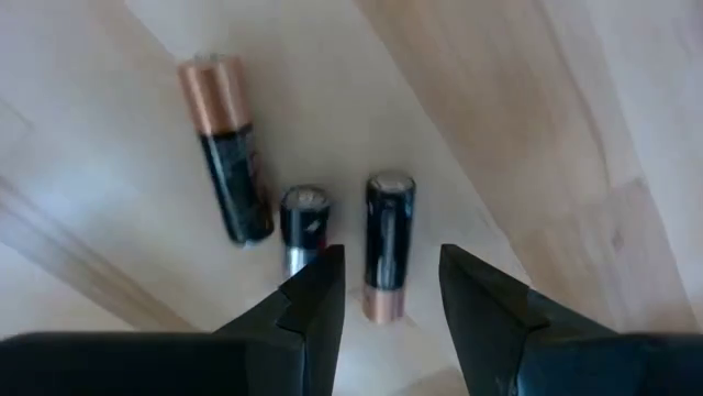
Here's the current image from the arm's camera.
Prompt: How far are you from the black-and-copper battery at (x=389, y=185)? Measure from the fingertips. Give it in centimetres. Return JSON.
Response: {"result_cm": 2.6}

